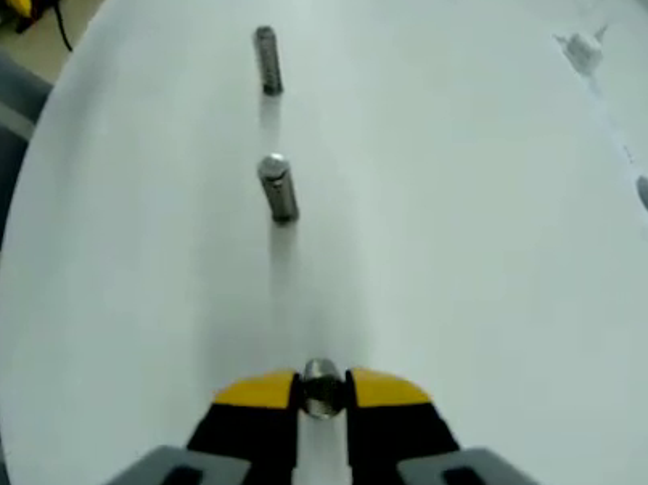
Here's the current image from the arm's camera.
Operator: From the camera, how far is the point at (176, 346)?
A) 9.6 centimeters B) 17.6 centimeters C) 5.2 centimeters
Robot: B) 17.6 centimeters
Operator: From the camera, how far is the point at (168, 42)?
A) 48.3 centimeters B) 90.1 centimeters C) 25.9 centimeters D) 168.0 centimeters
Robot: C) 25.9 centimeters
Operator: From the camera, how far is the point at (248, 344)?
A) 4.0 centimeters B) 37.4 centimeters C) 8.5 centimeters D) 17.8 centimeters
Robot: D) 17.8 centimeters
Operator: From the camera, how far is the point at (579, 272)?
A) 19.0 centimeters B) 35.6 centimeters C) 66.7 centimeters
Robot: A) 19.0 centimeters
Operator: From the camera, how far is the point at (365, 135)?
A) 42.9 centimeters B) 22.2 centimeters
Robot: B) 22.2 centimeters
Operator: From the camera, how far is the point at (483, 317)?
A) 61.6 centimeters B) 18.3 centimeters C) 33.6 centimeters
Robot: B) 18.3 centimeters
